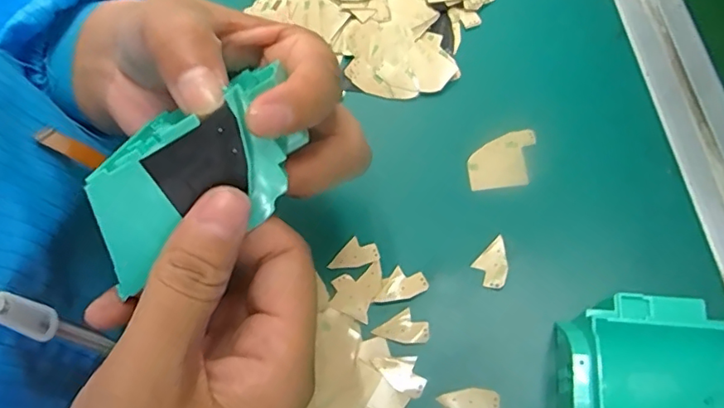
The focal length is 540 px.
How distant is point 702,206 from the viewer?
265 millimetres

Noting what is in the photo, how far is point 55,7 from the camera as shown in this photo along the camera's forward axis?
0.235 meters

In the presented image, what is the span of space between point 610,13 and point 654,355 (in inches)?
7.95

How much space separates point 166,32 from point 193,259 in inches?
2.73

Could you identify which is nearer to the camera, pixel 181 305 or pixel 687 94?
pixel 181 305

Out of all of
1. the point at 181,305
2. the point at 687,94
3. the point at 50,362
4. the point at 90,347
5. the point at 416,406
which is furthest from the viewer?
the point at 687,94

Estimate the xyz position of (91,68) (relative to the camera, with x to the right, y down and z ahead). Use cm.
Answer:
(-12.1, -6.1, 24.1)

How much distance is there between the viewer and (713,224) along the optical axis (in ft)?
0.854

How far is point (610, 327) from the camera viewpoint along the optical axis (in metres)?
0.219

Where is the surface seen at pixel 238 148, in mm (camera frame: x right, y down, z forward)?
(-37, -16, 161)

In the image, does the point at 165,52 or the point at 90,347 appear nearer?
the point at 165,52

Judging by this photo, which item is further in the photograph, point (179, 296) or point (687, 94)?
point (687, 94)

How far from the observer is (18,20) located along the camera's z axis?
22.8cm

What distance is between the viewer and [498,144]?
0.292 metres

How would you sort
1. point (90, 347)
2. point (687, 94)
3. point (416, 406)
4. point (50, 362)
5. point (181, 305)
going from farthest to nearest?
1. point (687, 94)
2. point (416, 406)
3. point (90, 347)
4. point (50, 362)
5. point (181, 305)

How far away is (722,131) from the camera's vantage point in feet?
0.923

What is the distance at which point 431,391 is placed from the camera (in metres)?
0.245

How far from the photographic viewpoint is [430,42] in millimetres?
317

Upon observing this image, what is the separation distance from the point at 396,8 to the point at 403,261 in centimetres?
15.7

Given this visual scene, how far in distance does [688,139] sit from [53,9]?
0.312 meters

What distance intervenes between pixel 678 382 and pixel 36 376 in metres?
0.244

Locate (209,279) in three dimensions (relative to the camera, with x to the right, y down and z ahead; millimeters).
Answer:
(-44, 22, 155)

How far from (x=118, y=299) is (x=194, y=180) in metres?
0.051
